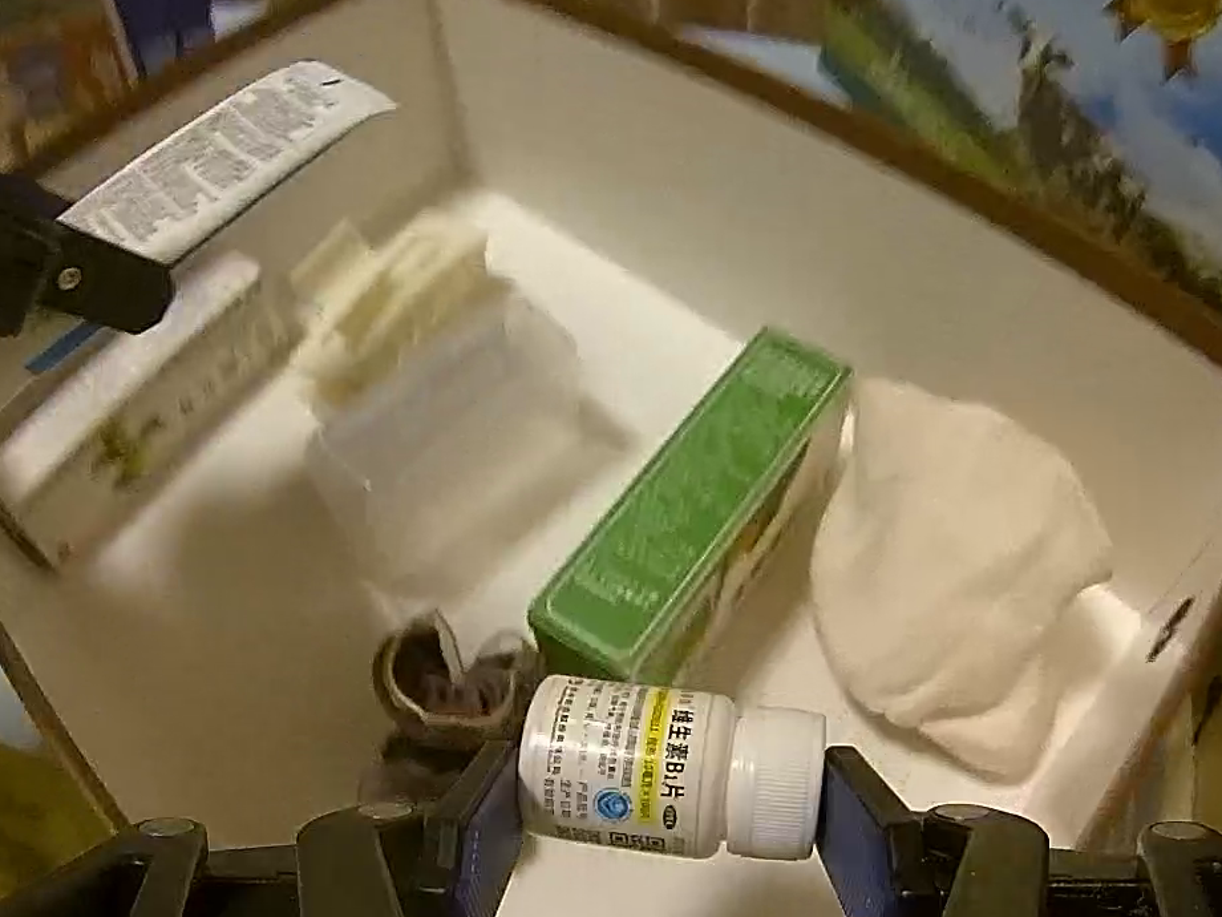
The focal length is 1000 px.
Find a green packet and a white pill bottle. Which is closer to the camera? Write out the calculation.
Green packet: pixel (668, 561), depth: about 24.8 cm
White pill bottle: pixel (616, 764), depth: about 13.3 cm
Depths: 13.3 < 24.8
Answer: white pill bottle
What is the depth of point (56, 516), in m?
0.292
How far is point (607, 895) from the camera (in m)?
0.255
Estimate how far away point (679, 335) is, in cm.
36.2
